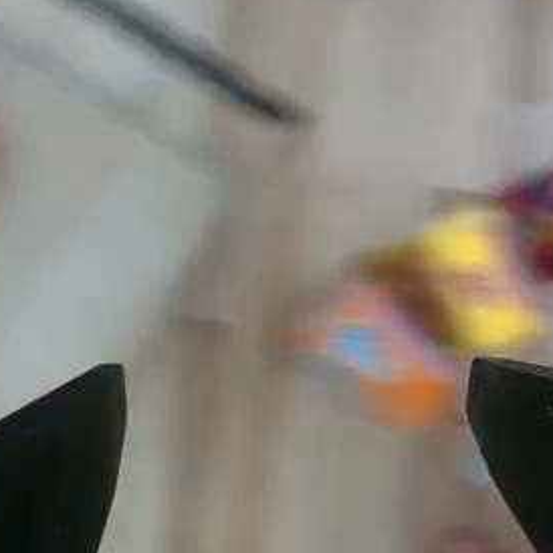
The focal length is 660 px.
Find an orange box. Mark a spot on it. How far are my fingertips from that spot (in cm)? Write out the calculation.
Where the fingertips would meet: at (296, 393), depth ≈ 11.0 cm
Orange box: at (384, 364), depth ≈ 33.1 cm
Ahead = object depth − fingertip depth = 33.1 − 11.0 = 22.1 cm
Right of the fingertips ≈ 6.5 cm
Down from the fingertips ≈ 2.4 cm
Total distance = √(ahead² + right² + down²) = √(22.1² + 6.5² + 2.4²) = 23.2 cm
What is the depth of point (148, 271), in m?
0.395
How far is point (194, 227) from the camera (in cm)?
40.2
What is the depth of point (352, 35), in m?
0.478
